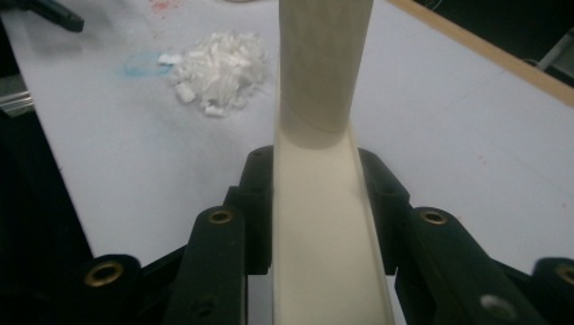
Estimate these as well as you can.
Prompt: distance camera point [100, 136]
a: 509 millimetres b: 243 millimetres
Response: b

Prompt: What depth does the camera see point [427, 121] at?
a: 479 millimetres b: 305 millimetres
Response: b

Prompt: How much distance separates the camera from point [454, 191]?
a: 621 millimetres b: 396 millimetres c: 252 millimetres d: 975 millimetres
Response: c

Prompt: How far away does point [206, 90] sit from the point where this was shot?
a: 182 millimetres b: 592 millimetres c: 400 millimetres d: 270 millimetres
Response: d

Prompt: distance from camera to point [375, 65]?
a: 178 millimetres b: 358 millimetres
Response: b

